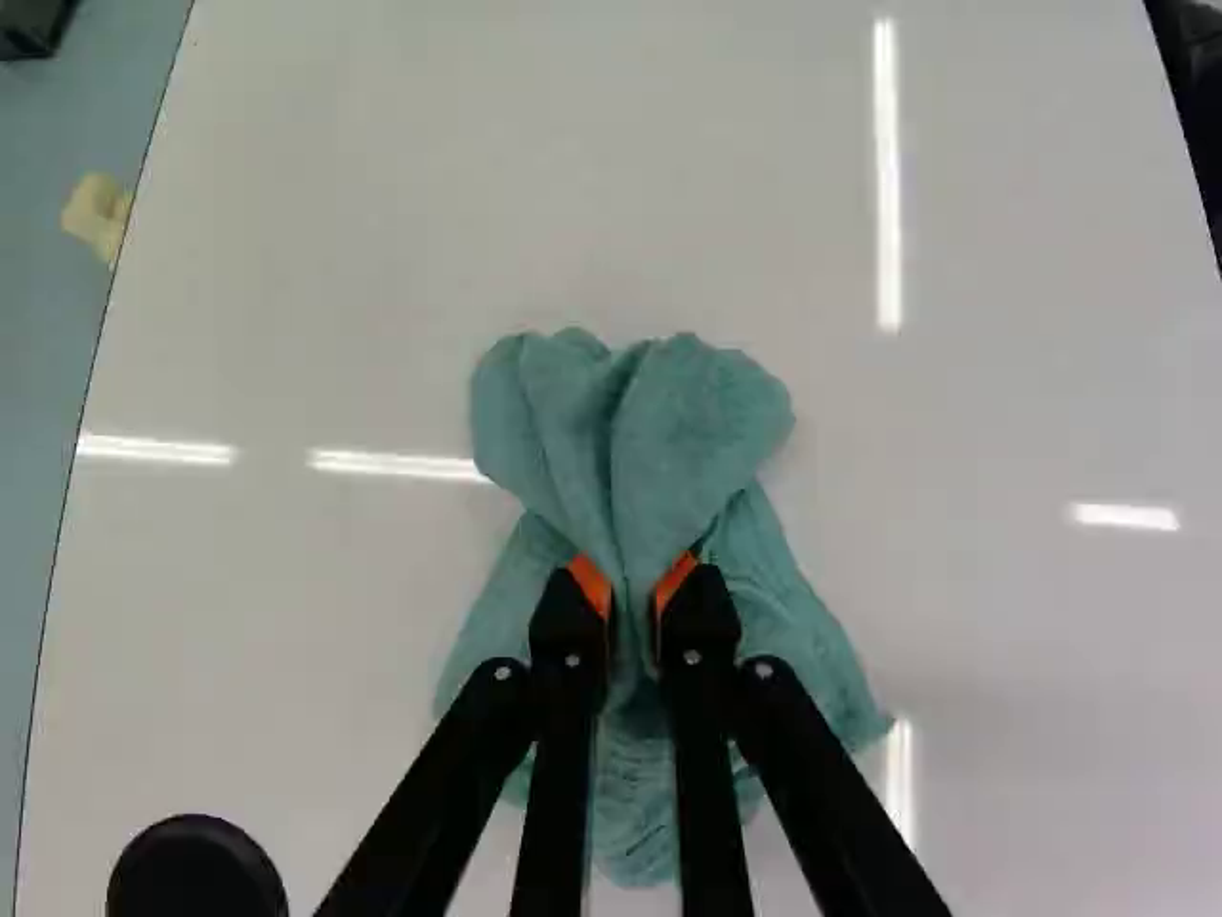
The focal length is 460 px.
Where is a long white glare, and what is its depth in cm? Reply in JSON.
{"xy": [325, 459], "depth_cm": 21.6}
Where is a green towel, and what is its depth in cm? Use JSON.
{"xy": [631, 449], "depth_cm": 18.4}
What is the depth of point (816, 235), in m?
0.236
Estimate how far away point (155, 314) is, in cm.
22.9
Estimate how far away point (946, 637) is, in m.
0.202
